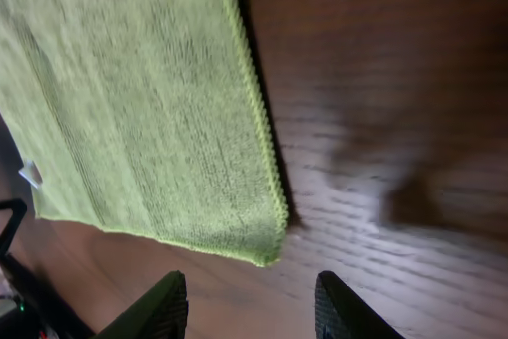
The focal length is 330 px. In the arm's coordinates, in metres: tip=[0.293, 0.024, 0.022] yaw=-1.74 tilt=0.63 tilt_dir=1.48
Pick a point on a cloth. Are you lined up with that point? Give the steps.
Cloth: at (121, 77)
Where the gripper would land if lowered vertically: (306, 233)
Error right in the picture ≈ -0.106 m
Error up in the picture ≈ 0.046 m
Picture right, in the arm's axes = (cos(yaw), sin(yaw)) = (cos(-1.74), sin(-1.74)) = (-0.168, -0.986)
Picture up, in the arm's axes = (-sin(yaw), cos(yaw)) = (0.986, -0.168)
Move = error right * picture right + error up * picture up = -0.106 * (-0.168, -0.986) + 0.046 * (0.986, -0.168) = (0.063, 0.097) m
Goal = tip + move = (0.293, 0.024) + (0.063, 0.097) = (0.356, 0.121) m
Distance to move = sqrt(0.063^2 + 0.097^2) = 0.116 m
Lined up (within 0.02 m)? 0.116 >= 0.02, so no
